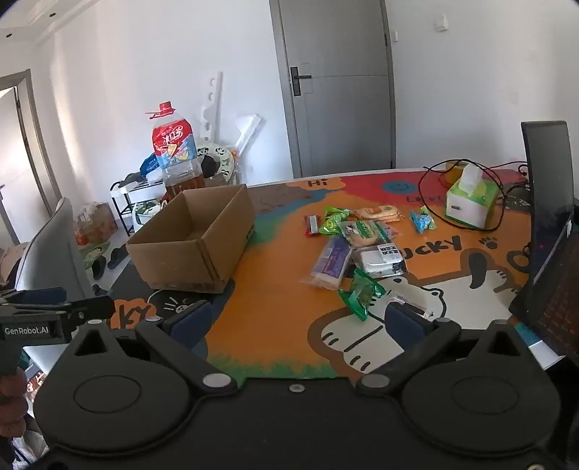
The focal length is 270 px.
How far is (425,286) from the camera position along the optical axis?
360 millimetres

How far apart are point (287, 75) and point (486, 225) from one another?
1830 mm

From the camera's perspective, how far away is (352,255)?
414 mm

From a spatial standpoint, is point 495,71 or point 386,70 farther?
point 386,70

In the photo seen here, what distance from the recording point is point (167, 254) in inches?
14.10

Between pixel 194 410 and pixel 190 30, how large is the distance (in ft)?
7.598

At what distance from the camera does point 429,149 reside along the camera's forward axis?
1.485m

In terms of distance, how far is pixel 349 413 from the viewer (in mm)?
46

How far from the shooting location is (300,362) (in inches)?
11.44

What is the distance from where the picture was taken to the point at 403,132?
1845mm

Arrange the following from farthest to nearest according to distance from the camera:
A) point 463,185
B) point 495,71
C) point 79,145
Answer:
point 79,145 > point 495,71 > point 463,185

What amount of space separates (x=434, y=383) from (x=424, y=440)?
0.058 feet

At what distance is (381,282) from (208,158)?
1.664 meters

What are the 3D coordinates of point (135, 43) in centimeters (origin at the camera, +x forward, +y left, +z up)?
(145.9, 132.2, 158.8)

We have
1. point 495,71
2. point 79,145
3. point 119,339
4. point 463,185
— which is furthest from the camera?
point 79,145

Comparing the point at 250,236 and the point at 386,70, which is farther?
the point at 386,70

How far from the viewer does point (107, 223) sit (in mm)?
2210

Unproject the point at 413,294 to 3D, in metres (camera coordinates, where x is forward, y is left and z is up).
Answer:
(0.351, -0.163, -0.080)

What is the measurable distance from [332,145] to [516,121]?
1530mm

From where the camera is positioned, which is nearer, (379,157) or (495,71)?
(495,71)

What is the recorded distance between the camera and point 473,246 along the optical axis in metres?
0.416

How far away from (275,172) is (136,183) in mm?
1221

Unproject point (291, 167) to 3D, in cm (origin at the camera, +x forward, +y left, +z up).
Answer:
(216.8, 4.8, 58.1)
